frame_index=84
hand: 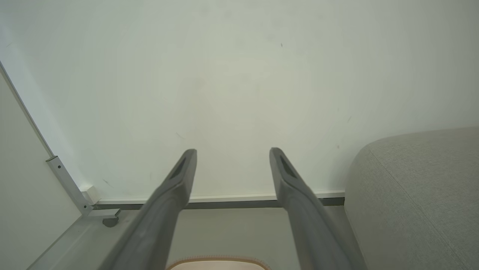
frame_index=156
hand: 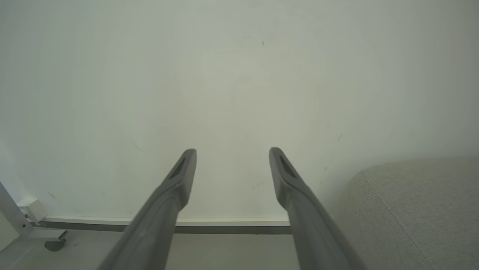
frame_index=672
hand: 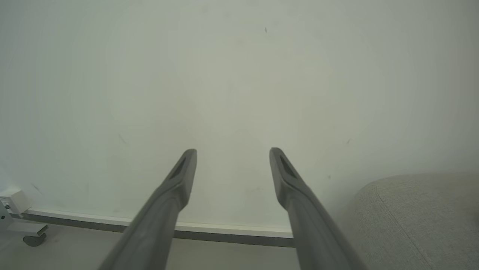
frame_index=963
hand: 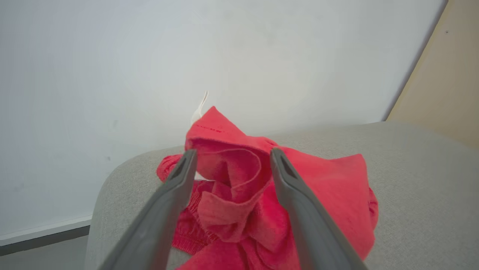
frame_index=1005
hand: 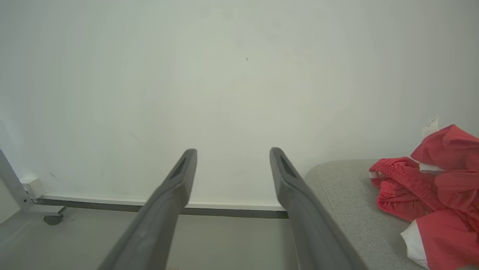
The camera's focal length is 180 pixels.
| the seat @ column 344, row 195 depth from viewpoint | 0.363 m |
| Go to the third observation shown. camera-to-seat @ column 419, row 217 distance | 0.224 m |
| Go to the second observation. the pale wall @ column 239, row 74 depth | 0.434 m |
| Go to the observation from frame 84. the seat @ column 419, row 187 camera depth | 0.299 m |
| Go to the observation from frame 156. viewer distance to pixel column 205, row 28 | 0.405 m |
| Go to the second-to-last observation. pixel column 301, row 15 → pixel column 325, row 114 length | 0.360 m |
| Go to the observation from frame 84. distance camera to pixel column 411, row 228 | 0.271 m |
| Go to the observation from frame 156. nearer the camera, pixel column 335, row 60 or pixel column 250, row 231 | pixel column 335, row 60 |
